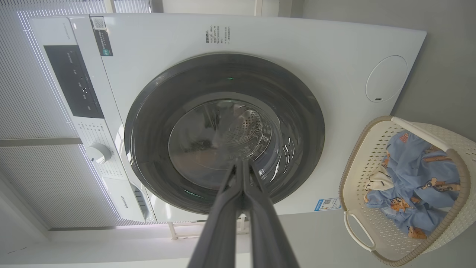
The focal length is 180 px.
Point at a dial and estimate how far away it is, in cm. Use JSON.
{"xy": [98, 153], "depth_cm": 45.6}
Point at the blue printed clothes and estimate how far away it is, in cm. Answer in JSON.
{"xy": [420, 179], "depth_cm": 32.9}
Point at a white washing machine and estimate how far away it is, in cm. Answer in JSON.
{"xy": [334, 48], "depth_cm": 38.0}
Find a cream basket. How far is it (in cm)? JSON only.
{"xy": [357, 179], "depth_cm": 50.7}
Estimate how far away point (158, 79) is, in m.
0.335
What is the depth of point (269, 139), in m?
0.523
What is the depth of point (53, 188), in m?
1.557
